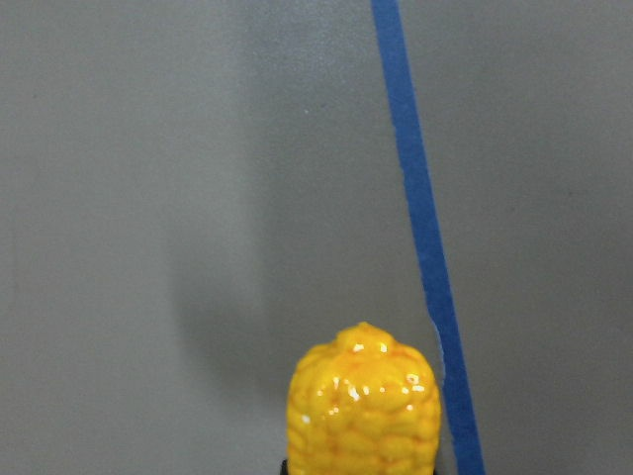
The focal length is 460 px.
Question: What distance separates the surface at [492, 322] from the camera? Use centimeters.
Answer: 18.5 cm

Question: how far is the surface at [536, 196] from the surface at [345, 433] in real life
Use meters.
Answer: 0.122 m

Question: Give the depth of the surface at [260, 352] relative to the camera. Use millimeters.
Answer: 191 mm

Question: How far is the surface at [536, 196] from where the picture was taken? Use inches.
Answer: 7.3 in

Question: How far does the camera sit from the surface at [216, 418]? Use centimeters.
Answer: 19.1 cm

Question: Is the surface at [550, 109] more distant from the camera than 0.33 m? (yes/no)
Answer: no

